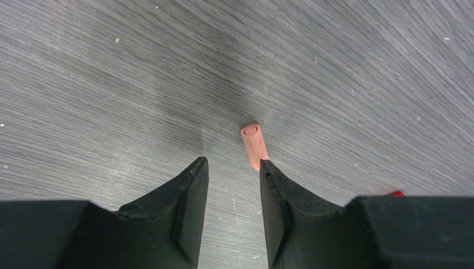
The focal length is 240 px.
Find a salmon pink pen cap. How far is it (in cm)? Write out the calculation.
Location: (252, 135)
Edges: (246, 150), (264, 144)
Size in pixels = √((264 − 246)² + (150 − 144)²) = 19 px
Physical size ≈ 1.2 cm
Depth = focal length × physical size / size in pixels = 240 × 1.2 / 19 = 15.2 cm
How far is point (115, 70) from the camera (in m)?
0.118
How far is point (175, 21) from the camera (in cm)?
11.0
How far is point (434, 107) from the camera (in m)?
0.164
